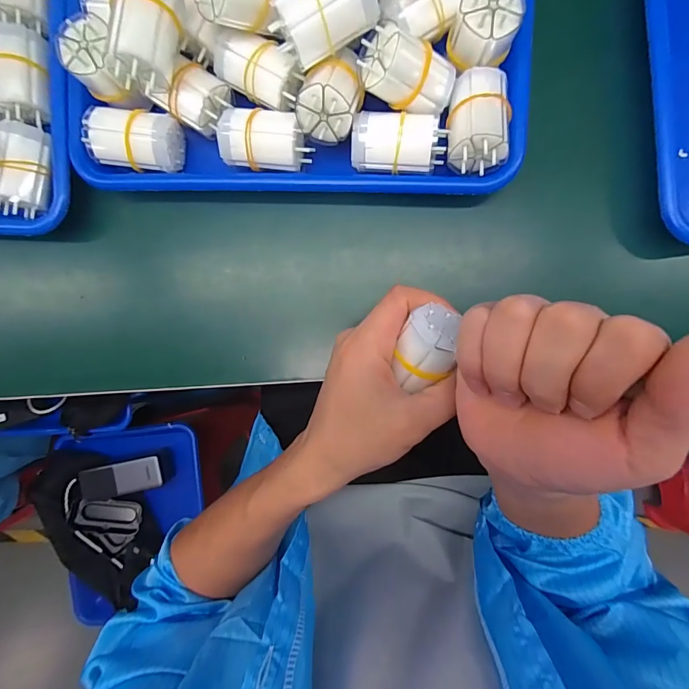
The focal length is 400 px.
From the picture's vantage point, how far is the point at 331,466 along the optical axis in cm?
25.2

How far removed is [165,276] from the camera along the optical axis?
1.105 ft

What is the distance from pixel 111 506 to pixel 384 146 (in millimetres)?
709

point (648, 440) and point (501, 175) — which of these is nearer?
point (648, 440)

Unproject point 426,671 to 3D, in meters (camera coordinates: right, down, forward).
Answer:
(0.052, 0.208, 0.257)

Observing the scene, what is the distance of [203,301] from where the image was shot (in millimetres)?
338

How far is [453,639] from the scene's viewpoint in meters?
0.28

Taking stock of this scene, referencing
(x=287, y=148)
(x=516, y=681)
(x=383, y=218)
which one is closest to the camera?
(x=516, y=681)

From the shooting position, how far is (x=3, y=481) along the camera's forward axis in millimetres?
824

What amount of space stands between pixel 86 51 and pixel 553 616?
1.598 feet

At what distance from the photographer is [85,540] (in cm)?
68.0

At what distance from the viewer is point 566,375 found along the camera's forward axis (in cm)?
16.4

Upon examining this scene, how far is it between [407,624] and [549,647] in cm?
9.9

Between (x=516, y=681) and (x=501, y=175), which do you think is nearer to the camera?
(x=516, y=681)

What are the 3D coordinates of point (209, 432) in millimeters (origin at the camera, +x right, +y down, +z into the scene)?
(-287, 187, 858)

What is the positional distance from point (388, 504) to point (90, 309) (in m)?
0.35

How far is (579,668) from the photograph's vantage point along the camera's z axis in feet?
0.79

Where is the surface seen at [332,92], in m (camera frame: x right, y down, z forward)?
(-0.008, -0.159, 0.256)

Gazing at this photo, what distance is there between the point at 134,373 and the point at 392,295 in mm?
239

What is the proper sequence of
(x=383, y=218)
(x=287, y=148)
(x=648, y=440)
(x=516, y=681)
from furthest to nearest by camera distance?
(x=383, y=218) > (x=287, y=148) > (x=516, y=681) > (x=648, y=440)

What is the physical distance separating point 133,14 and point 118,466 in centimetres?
61.5

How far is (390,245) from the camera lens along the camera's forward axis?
318 mm

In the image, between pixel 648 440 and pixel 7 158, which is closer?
pixel 648 440
